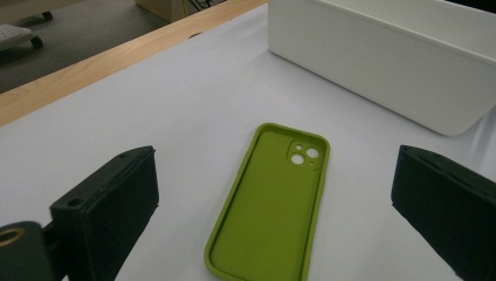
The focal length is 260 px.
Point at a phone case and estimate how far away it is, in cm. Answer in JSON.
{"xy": [271, 205], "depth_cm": 22.1}
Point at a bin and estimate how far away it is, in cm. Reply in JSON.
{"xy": [379, 64], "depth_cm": 27.0}
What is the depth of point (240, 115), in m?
0.292
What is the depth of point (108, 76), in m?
0.332
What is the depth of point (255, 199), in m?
0.223
